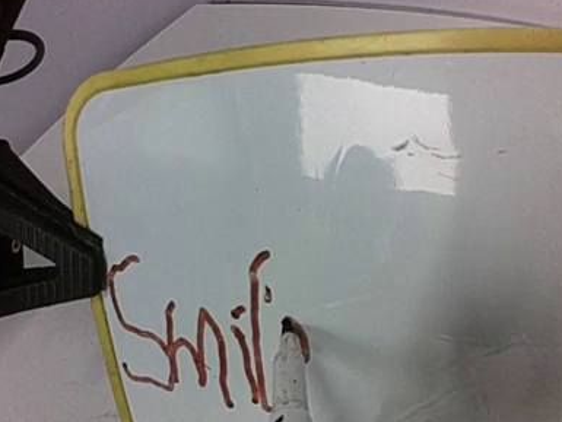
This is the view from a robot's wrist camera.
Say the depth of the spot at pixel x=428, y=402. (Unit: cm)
12.9 cm

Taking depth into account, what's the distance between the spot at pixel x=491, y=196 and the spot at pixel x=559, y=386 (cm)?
5.5 cm

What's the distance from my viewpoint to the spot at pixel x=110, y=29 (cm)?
63.2 cm

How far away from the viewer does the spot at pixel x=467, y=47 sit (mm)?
104 mm

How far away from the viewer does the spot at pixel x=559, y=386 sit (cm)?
11.3 cm

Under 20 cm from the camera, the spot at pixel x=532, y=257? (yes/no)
yes

